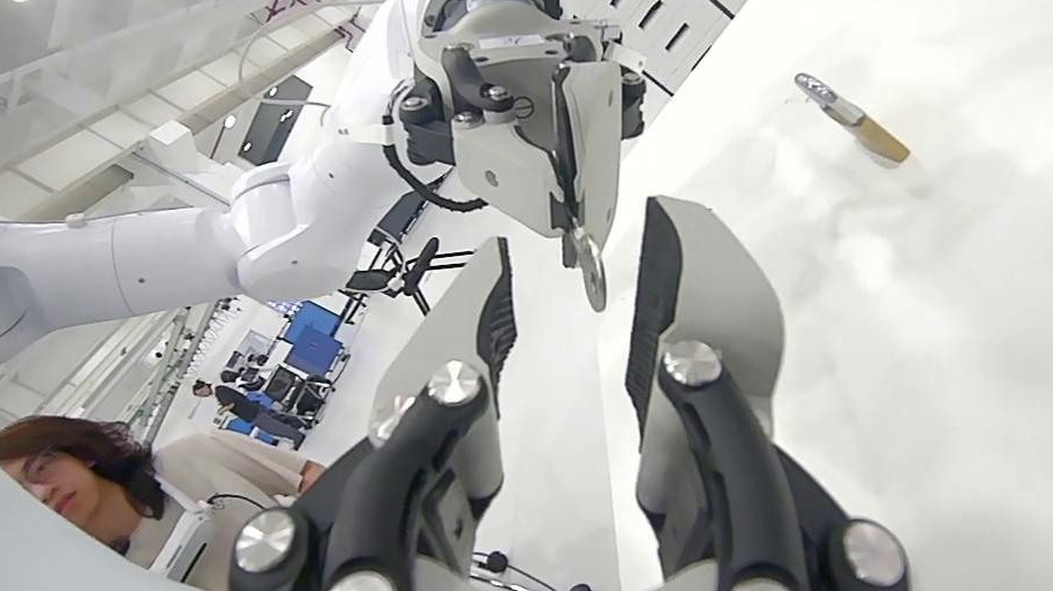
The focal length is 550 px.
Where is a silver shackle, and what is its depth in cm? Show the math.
Pixel: (855, 118)
Edge pixels: (797, 75), (903, 163)
Apparent size = √((903 − 797)² + (163 − 75)²) = 138 px
Actual size ≈ 6.9 cm
Distance = focal length × actual size ÷ apparent size = 550 × 6.9 ÷ 138 = 27.5 cm
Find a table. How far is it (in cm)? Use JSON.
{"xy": [1010, 7], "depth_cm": 25.6}
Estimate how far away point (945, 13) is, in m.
0.294
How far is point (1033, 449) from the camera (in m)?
0.165
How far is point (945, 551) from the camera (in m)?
0.174
